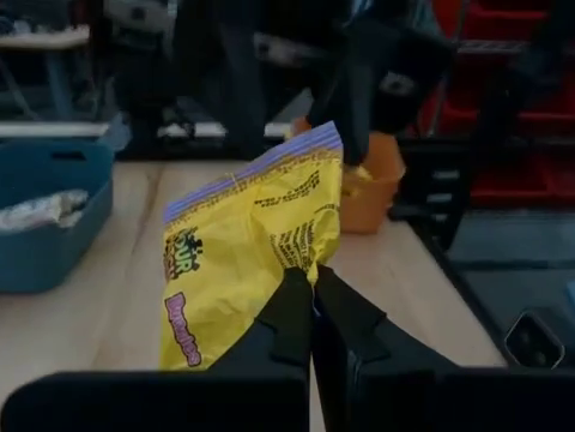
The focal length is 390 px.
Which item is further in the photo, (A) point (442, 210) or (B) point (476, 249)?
(B) point (476, 249)

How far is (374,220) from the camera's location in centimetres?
46.4

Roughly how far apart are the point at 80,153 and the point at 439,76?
429 millimetres

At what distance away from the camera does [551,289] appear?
1.647 meters

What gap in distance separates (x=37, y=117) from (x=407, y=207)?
3126mm

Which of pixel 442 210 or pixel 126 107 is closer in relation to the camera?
pixel 126 107

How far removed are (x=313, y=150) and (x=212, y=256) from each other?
0.158 feet

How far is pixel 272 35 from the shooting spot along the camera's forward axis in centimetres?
19.4

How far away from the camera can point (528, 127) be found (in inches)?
62.14

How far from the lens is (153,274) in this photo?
38.9 cm

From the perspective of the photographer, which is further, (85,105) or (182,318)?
(85,105)

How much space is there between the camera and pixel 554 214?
69.67 inches

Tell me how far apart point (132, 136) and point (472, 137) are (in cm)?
59.2

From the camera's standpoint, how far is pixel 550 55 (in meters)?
0.611

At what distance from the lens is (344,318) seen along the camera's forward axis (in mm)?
75

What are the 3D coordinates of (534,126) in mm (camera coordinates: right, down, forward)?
(973, -351, 1575)

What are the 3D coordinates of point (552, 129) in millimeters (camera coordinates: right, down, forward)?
(1054, -345, 1594)
